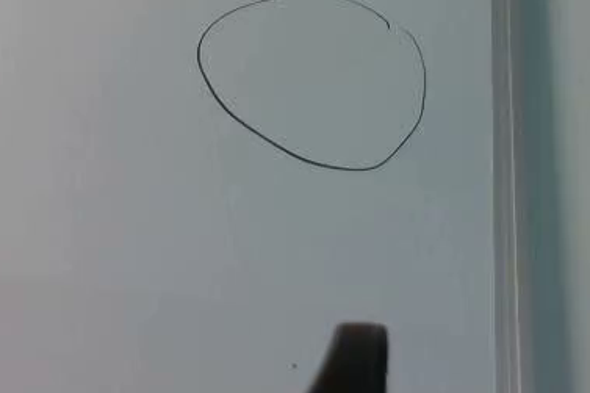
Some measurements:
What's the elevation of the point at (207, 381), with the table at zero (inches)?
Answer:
about 0.0 inches
